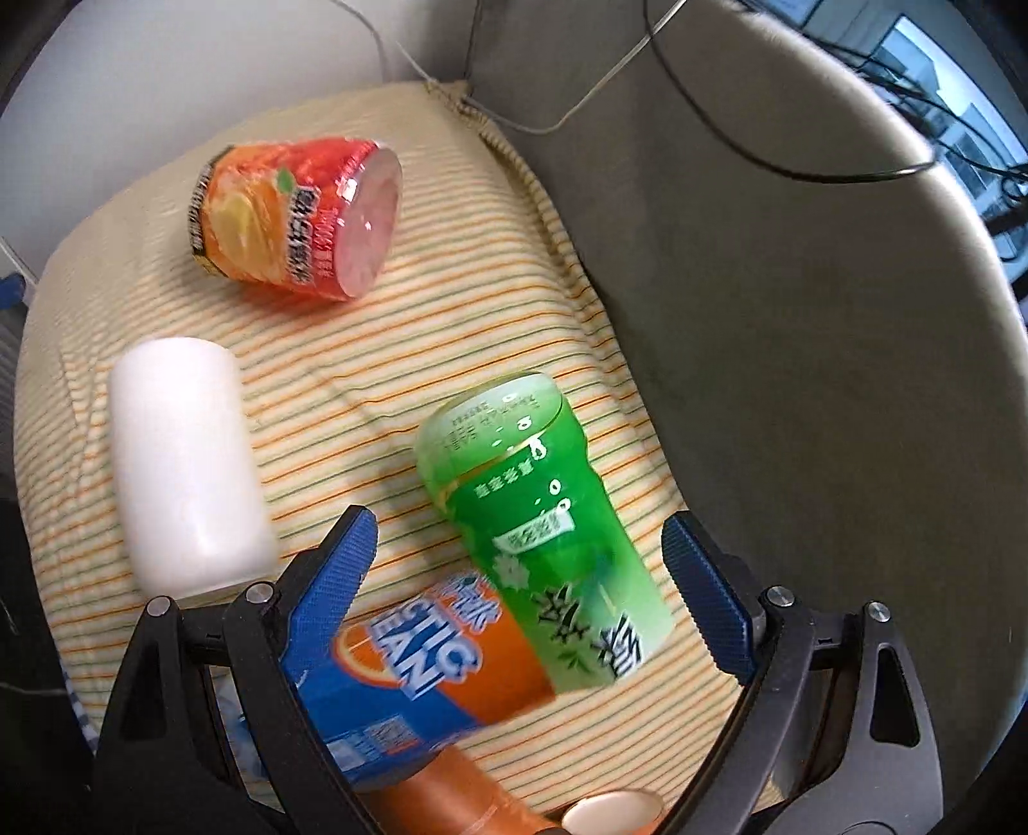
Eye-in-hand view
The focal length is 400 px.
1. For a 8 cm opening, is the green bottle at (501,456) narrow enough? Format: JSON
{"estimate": true}
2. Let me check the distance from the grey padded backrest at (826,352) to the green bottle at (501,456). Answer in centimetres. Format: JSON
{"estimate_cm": 15.3}
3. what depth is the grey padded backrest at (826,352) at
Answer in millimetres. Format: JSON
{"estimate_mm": 139}
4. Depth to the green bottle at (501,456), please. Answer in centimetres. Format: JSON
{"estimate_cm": 12.7}
